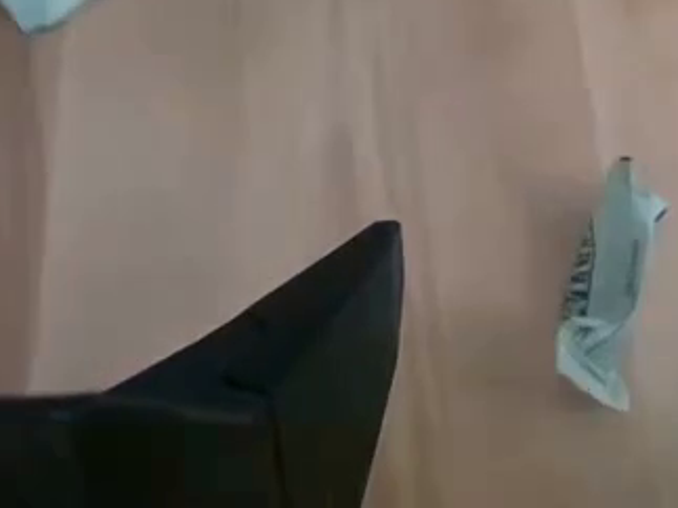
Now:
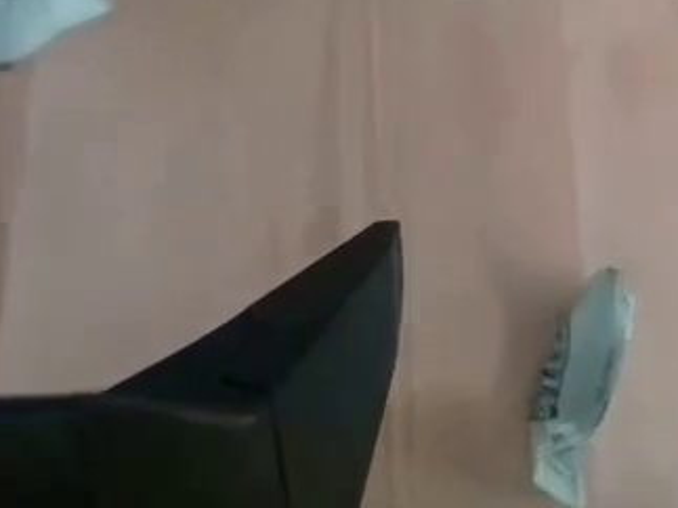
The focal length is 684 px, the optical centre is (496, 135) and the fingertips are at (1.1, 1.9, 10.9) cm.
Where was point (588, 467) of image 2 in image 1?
[630, 371]
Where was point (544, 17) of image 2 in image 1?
out of view
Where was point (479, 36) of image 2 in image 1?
out of view
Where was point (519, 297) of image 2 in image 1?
[540, 205]
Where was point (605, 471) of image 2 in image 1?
[650, 374]
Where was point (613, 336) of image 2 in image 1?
[637, 229]
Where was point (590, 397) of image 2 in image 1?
[619, 291]
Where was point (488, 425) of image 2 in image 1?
[519, 330]
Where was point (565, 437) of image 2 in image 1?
[595, 331]
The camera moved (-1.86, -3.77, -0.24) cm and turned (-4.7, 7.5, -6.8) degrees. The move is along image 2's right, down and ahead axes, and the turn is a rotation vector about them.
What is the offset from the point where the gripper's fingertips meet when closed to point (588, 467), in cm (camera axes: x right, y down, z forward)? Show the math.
In image 1: (630, 371)
Lens distortion: small
Without the rotation = (630, 371) rotated by (4.7, -7.5, 6.8) degrees = (513, 315)
Shift in y = 315 - 467 = -152 px
Pixels from centre = 315 - 135 = 180 px
Depth = (focal length * move down - pixels from centre * move ahead) / shift = (684 * (-3.77) - 180 * (-0.24)) / (-152) = (-2578.68 - (-43.2)) / (-152) = -2535.48 / (-152) = 16.7 cm
Right of the camera = (x - centre x) * depth / focal length = (588 - 496) * 16.7 / 684 = 2.2 cm
Down from the camera = (y - centre y) * depth / focal length = (467 - 135) * 16.7 / 684 = 8.1 cm
Offset = (right, down, depth) - fingertips = (2.2, 8.1, 16.7) - (1.1, 1.9, 10.9) = (1.1, 6.2, 5.8) cm
Between the fingers? no
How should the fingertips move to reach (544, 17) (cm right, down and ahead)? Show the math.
In image 1: out of view, so can't triangulate
Depth by eye: about 19.5 cm
Right of the camera = (x - centre x) * depth / focal length = (544 - 496) * 19.5 / 684 = 1.4 cm
Down from the camera = (y - centre y) * depth / focal length = (17 - 135) * 19.5 / 684 = -3.4 cm
Offset = (right, down, depth) - fingertips = (1.4, -3.4, 19.5) - (1.1, 1.9, 10.9) = (0.3, -5.3, 8.6) cm
Between the fingers? no
